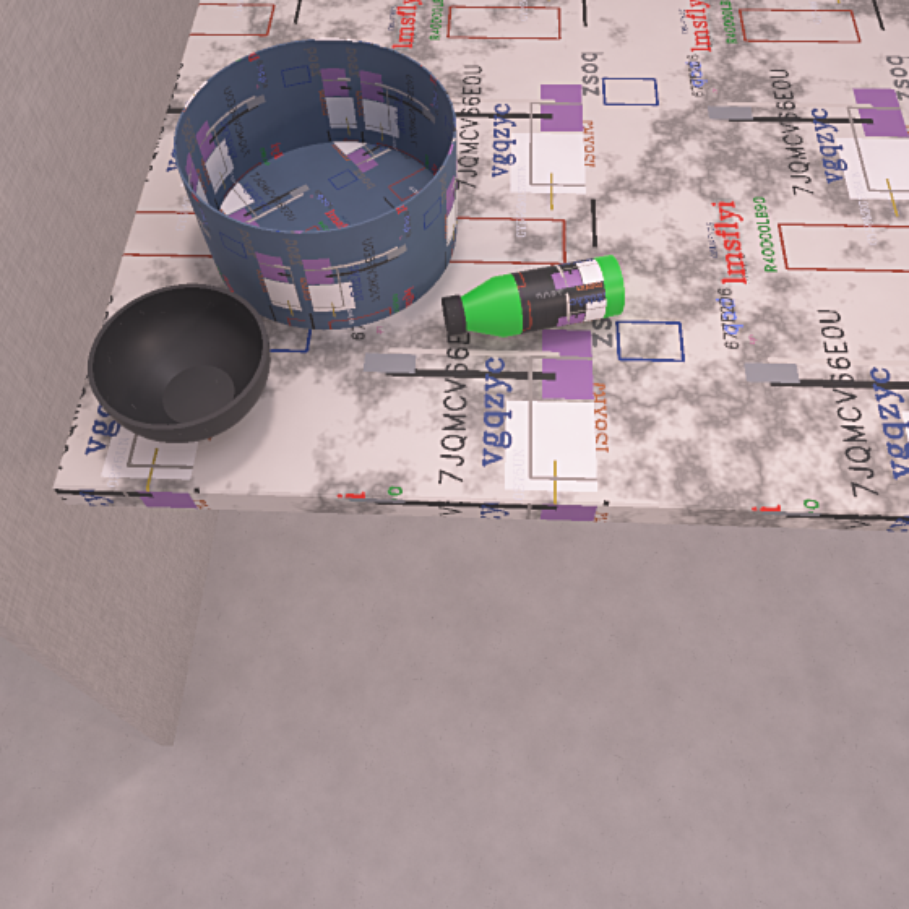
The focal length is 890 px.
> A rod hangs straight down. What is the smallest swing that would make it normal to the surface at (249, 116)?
89°
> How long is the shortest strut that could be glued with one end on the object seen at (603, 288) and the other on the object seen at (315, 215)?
1.1 inches
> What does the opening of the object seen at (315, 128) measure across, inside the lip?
8.1 inches
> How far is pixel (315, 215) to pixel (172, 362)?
7.1 inches
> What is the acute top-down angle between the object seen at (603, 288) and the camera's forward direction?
79°
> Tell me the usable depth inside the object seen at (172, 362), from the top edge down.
2.1 inches
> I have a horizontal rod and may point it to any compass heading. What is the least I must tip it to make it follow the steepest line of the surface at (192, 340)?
43°
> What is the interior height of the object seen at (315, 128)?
4.0 inches
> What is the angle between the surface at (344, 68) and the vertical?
0°
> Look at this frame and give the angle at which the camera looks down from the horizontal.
60°
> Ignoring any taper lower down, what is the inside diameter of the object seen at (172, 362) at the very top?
4.7 inches
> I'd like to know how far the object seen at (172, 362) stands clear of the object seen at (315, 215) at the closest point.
0.9 inches
